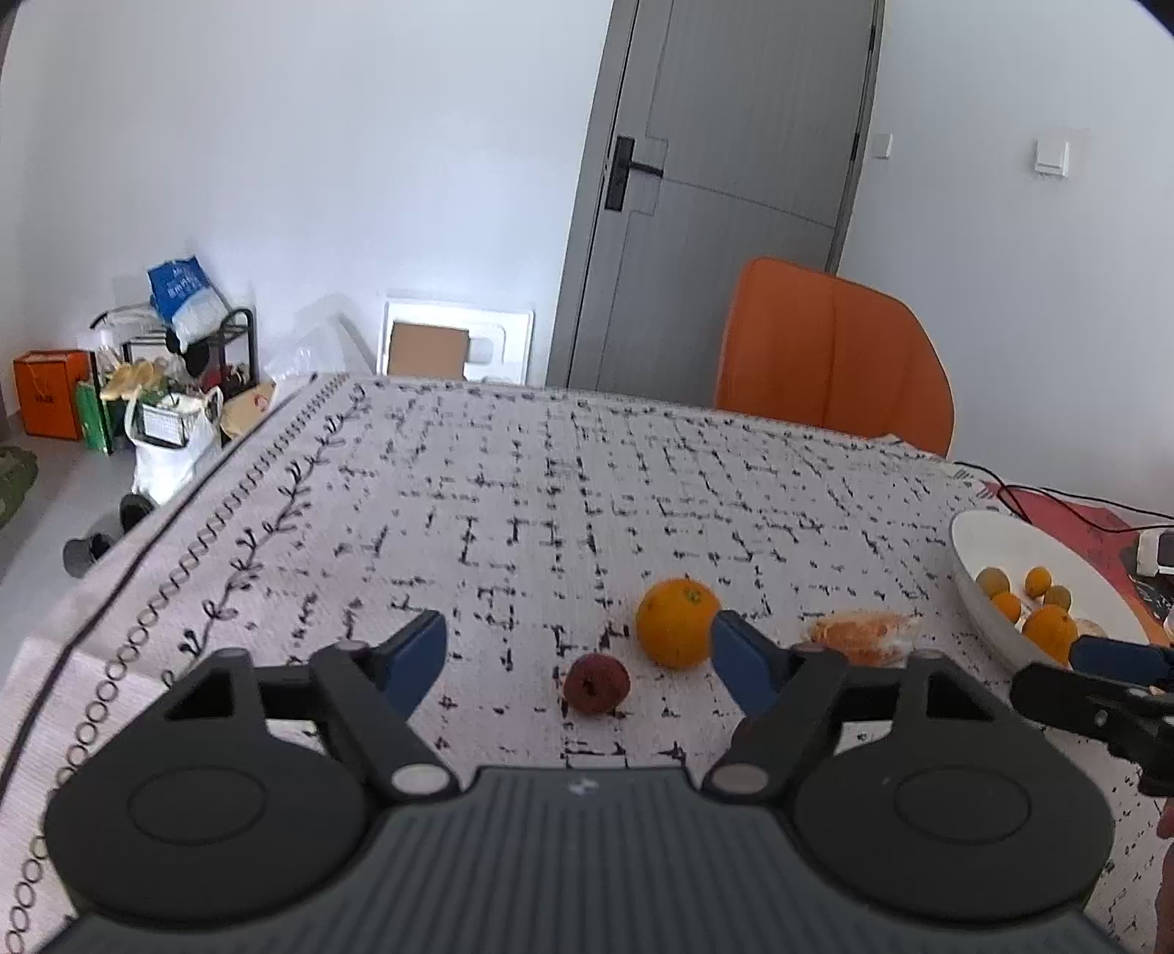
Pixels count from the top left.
The physical width of the small dark red fruit near (596, 683) comes out to 2 centimetres.
The camera sees the peeled citrus segment near (863, 635) at a depth of 23 centimetres.
By my estimate, the loose orange near (677, 622) is 21 centimetres from the camera.
